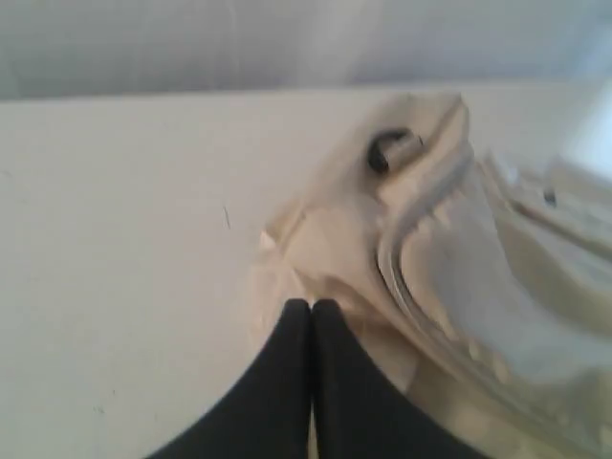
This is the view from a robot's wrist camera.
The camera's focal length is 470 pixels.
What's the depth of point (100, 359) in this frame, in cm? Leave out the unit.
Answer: 37.6
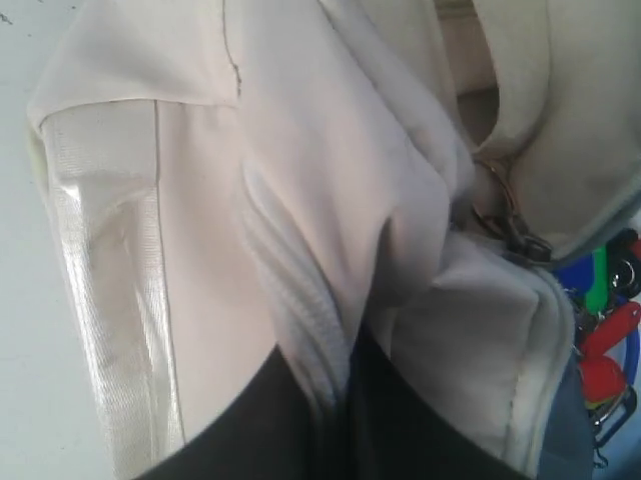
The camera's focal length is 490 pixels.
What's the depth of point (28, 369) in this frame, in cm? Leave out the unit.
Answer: 20.9
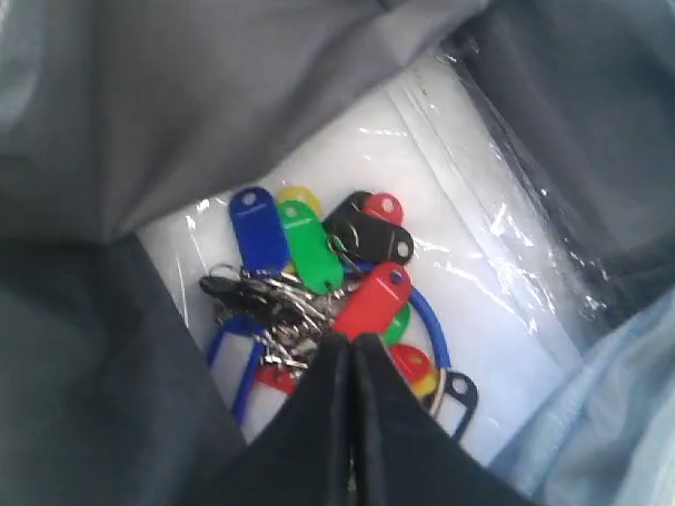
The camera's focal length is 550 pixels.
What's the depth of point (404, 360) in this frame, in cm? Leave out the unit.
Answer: 25.4
